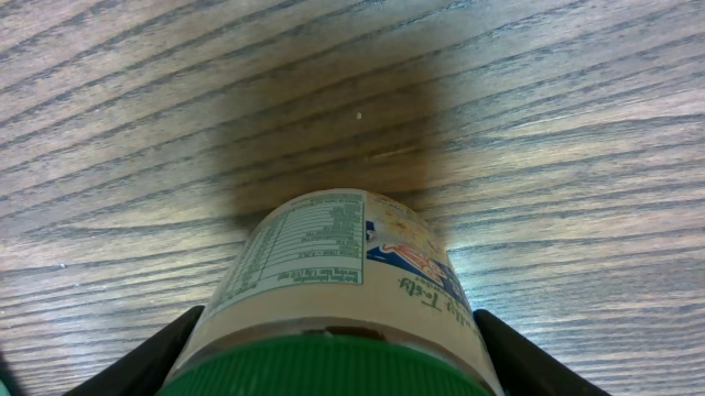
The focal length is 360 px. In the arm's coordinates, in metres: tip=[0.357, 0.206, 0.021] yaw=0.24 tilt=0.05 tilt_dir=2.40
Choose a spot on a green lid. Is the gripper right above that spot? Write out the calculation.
Green lid: pixel (292, 364)
Where the gripper would land: (351, 267)
Error right in the image ≈ -0.008 m
Error up in the image ≈ 0.023 m (measured parallel to the ground, though from here the point appears below the landing spot)
Image right, in the arm's axes = (cos(yaw), sin(yaw)) = (cos(0.24), sin(0.24)) = (0.971, 0.238)
Image up, in the arm's axes = (-sin(yaw), cos(yaw)) = (-0.238, 0.971)
Move = error right · image right + error up · image up = -0.008 · (0.971, 0.238) + 0.023 · (-0.238, 0.971) = (-0.013, 0.020) m
Goal = tip + move = (0.357, 0.206) + (-0.013, 0.020) = (0.344, 0.226) m
Distance to move = √((-0.013)² + 0.020²) = 0.024 m
Lined up (within 0.02 m)? 0.024 ≥ 0.02, so no
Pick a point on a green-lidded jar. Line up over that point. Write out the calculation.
Green-lidded jar: pixel (336, 318)
Where the gripper would land: (351, 267)
Error right in the image ≈ -0.001 m
Error up in the image ≈ 0.025 m (measured parallel to the ground, though from here the point appears below the landing spot)
Image right, in the arm's axes = (cos(yaw), sin(yaw)) = (cos(0.24), sin(0.24)) = (0.971, 0.238)
Image up, in the arm's axes = (-sin(yaw), cos(yaw)) = (-0.238, 0.971)
Move = error right · image right + error up · image up = -0.001 · (0.971, 0.238) + 0.025 · (-0.238, 0.971) = (-0.007, 0.024) m
Goal = tip + move = (0.357, 0.206) + (-0.007, 0.024) = (0.350, 0.230) m
Distance to move = √((-0.007)² + 0.024²) = 0.025 m
Already lined up (within 0.02 m)? 0.025 ≥ 0.02, so no
